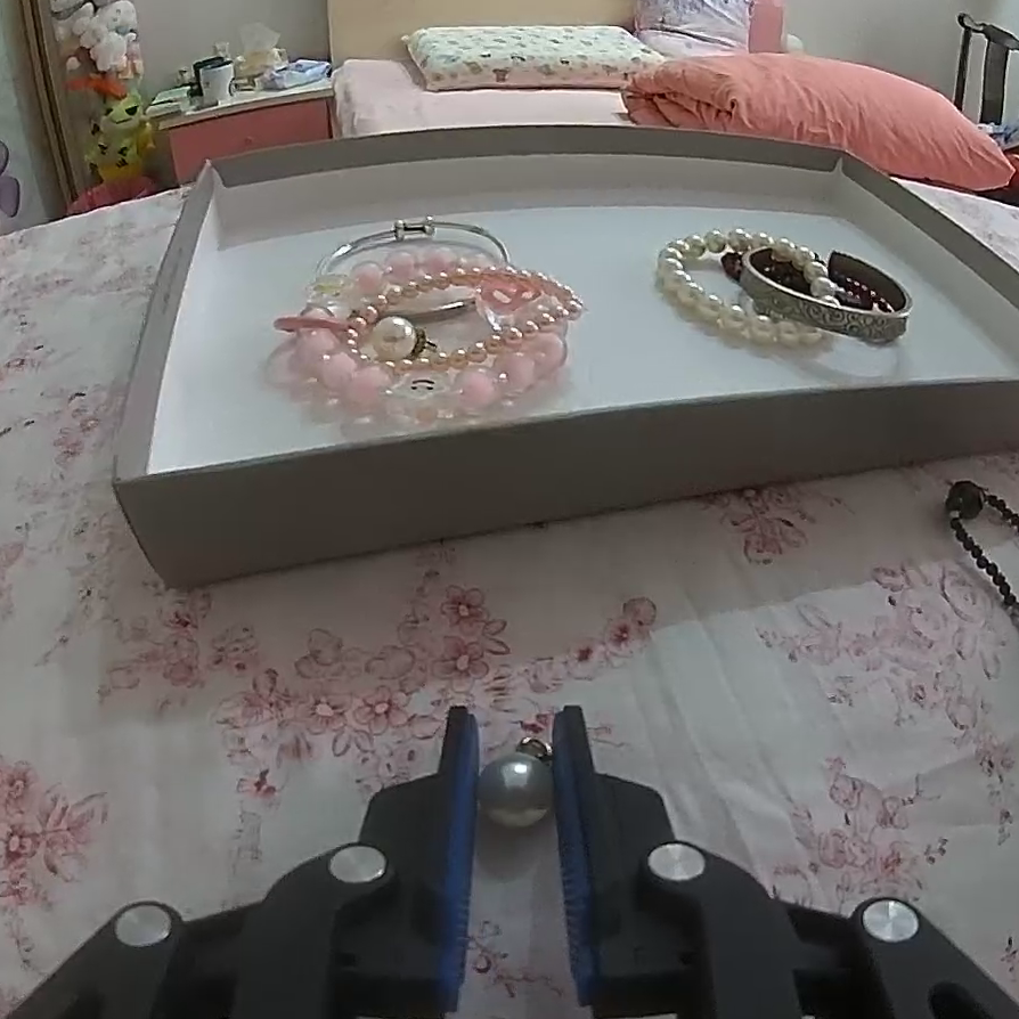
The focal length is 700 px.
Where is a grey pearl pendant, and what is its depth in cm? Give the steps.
Pixel: (514, 785)
Edges: (514, 751), (514, 828)
Apparent size = 828 - 751 = 77 px
Real size ≈ 1.4 cm
Distance from the camera = focal length * real size / apparent size = 700 * 1.4 / 77 = 12.7 cm
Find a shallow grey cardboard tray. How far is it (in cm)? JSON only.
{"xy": [210, 523], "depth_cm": 13.3}
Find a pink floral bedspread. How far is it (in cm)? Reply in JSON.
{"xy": [799, 693], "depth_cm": 13.7}
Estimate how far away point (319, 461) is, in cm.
12.8
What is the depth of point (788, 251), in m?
0.238
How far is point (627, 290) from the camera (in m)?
0.236
